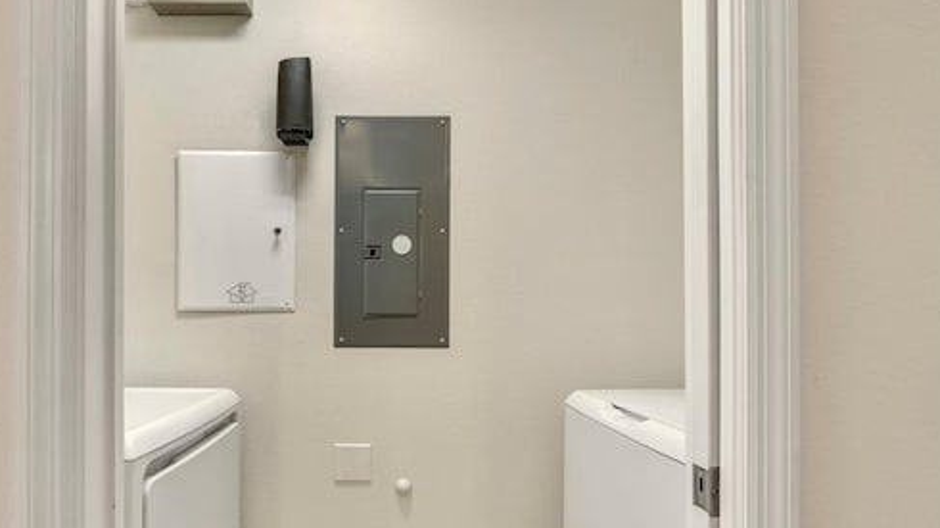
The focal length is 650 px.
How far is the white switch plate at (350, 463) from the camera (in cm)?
195.6
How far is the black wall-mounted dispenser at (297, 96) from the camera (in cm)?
185.3
